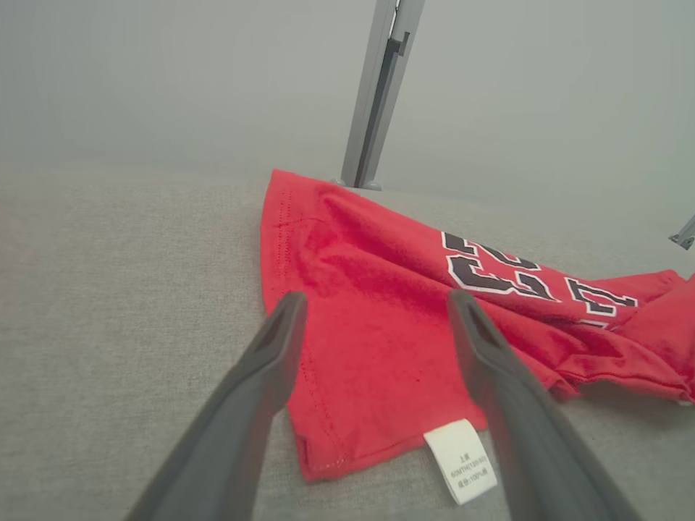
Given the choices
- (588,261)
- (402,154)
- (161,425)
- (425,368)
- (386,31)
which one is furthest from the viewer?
(402,154)

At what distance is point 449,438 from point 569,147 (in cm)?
78.1

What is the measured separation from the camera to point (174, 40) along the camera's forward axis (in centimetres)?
52.0

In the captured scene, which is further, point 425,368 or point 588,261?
point 588,261

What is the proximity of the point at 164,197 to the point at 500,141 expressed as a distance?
2.081 ft

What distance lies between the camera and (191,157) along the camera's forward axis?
2.048 ft

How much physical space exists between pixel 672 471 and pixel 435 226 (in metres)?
0.25

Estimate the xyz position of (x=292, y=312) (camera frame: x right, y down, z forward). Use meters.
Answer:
(-0.014, 0.014, 0.096)

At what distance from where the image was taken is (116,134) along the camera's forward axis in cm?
58.4

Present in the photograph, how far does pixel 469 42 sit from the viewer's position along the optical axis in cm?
58.4

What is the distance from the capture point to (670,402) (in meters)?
0.21

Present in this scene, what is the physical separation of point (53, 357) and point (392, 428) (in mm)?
156

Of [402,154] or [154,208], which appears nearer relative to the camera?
[154,208]

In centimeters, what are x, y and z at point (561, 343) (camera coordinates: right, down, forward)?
(13.1, 5.1, 20.2)

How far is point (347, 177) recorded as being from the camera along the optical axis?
0.70 m

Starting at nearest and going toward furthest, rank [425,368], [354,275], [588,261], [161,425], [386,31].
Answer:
1. [161,425]
2. [425,368]
3. [354,275]
4. [588,261]
5. [386,31]

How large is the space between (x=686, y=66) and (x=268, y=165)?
85.1cm

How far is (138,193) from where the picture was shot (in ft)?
0.97

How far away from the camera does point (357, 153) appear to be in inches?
26.56

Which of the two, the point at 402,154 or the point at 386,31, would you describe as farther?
the point at 402,154

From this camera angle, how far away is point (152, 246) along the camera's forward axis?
23.8 centimetres

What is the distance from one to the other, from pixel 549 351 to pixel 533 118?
0.63 meters

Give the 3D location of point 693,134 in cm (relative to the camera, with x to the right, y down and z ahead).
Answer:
(80.6, -29.7, 73.5)
